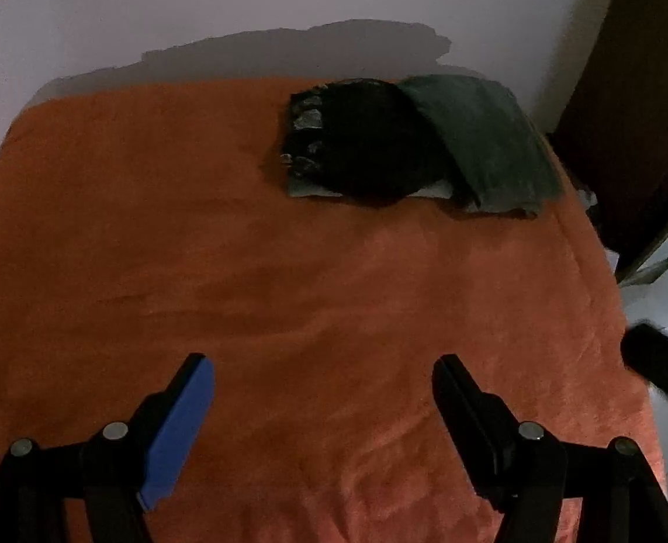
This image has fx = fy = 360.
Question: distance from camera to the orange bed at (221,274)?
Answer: 0.512 m

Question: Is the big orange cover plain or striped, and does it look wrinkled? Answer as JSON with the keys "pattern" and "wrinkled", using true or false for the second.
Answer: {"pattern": "plain", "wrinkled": true}

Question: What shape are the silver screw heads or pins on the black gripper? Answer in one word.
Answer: Round

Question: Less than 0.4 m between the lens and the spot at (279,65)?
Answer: no

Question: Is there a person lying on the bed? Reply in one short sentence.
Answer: No, nobody is lying on the bed.

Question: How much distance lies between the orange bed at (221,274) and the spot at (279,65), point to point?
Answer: 0.757 m

